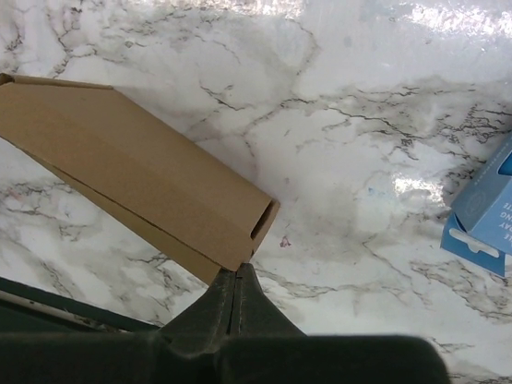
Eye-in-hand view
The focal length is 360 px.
How much more forward travel do the fingers need to be level with the box at pixel <115, 152>? Measure in cm.
Answer:
4.7
Give the lateral move that would center the gripper on the box at pixel <115, 152>. Measure in cm.
Answer:
5.4 left
